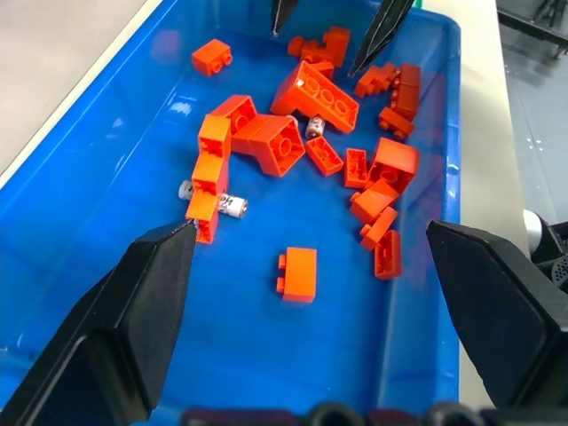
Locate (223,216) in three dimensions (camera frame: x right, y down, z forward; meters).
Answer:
(-0.041, 0.000, 0.238)

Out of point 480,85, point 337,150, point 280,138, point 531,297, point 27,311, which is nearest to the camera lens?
point 531,297

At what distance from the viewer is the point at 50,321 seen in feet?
0.63

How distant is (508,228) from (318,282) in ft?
0.53

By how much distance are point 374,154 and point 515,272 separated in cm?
19.4

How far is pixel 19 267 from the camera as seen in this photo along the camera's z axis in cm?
18.0

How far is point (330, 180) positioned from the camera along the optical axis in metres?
0.26

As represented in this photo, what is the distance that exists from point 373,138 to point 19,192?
0.24 metres

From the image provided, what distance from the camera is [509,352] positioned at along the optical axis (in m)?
0.07

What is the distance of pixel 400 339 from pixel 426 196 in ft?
0.29

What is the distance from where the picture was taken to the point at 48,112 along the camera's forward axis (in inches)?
10.40

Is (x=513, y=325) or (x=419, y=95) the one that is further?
(x=419, y=95)

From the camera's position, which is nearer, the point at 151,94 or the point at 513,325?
the point at 513,325

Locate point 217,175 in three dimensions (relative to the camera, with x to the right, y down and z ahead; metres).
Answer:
(-0.038, -0.024, 0.205)

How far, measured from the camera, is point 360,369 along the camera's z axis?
198mm

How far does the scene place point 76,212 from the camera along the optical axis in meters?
0.21

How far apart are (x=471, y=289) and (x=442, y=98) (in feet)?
0.69

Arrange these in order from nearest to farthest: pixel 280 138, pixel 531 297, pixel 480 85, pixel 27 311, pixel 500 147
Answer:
pixel 531 297 → pixel 27 311 → pixel 280 138 → pixel 500 147 → pixel 480 85

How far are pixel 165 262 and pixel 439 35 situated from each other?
323 mm

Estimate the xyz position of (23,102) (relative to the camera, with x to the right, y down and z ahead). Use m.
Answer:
(-0.201, -0.088, 0.267)

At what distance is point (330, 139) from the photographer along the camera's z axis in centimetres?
28.2

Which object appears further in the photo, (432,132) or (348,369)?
(432,132)

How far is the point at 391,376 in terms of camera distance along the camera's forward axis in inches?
7.33
